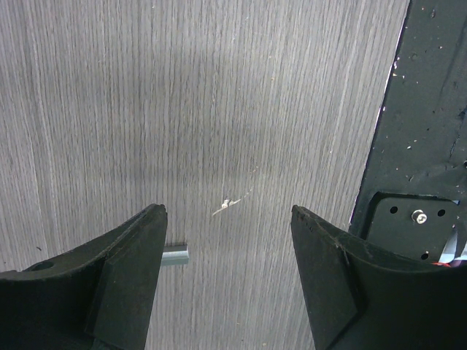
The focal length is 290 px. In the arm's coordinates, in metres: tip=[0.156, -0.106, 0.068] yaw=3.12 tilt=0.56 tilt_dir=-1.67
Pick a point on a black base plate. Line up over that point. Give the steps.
Black base plate: pixel (400, 226)
Where the gripper would land: (224, 176)
Gap right in the image ≈ 0.141 m
Gap up in the image ≈ -0.045 m
Image right, in the arm's axes = (cos(yaw), sin(yaw)) = (cos(3.12), sin(3.12)) = (-1.000, 0.022)
Image up, in the arm's axes = (-sin(yaw), cos(yaw)) = (-0.022, -1.000)
Move = gap right × image right + gap up × image up = 0.141 × (-1.000, 0.022) + (-0.045) × (-0.022, -1.000) = (-0.140, 0.048) m
Target = tip + move = (0.156, -0.106) + (-0.140, 0.048) = (0.016, -0.058) m
Distance to move = √((-0.140)² + 0.048²) = 0.148 m
Lined up already (within 0.02 m)? 0.148 ≥ 0.02, so no
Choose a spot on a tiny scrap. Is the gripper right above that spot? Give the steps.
Tiny scrap: pixel (230, 204)
Where the gripper would land: (224, 176)
Gap right in the image ≈ 0.003 m
Gap up in the image ≈ -0.022 m
Image right, in the arm's axes = (cos(yaw), sin(yaw)) = (cos(3.12), sin(3.12)) = (-1.000, 0.022)
Image up, in the arm's axes = (-sin(yaw), cos(yaw)) = (-0.022, -1.000)
Move = gap right × image right + gap up × image up = 0.003 × (-1.000, 0.022) + (-0.022) × (-0.022, -1.000) = (-0.003, 0.022) m
Target = tip + move = (0.156, -0.106) + (-0.003, 0.022) = (0.153, -0.084) m
Distance to move = √((-0.003)² + 0.022²) = 0.022 m
Lined up (within 0.02 m)? 0.022 ≥ 0.02, so no
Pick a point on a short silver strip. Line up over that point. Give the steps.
Short silver strip: pixel (176, 255)
Where the gripper would land: (224, 176)
Gap right in the image ≈ -0.038 m
Gap up in the image ≈ -0.063 m
Image right, in the arm's axes = (cos(yaw), sin(yaw)) = (cos(3.12), sin(3.12)) = (-1.000, 0.022)
Image up, in the arm's axes = (-sin(yaw), cos(yaw)) = (-0.022, -1.000)
Move = gap right × image right + gap up × image up = -0.038 × (-1.000, 0.022) + (-0.063) × (-0.022, -1.000) = (0.039, 0.062) m
Target = tip + move = (0.156, -0.106) + (0.039, 0.062) = (0.195, -0.044) m
Distance to move = √(0.039² + 0.062²) = 0.073 m
Lined up already (within 0.02 m)? 0.073 ≥ 0.02, so no
